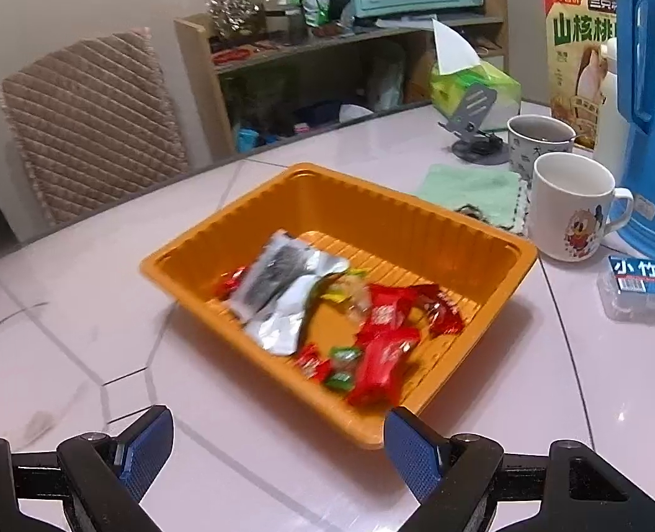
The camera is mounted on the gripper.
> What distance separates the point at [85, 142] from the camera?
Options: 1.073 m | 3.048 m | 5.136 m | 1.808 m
1.073 m
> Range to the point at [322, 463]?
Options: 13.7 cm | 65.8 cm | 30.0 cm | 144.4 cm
30.0 cm
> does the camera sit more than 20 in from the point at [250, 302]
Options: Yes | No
No
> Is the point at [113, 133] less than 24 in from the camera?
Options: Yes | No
No
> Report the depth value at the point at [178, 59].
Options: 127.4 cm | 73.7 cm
127.4 cm
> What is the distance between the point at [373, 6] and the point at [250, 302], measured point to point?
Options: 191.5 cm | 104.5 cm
104.5 cm
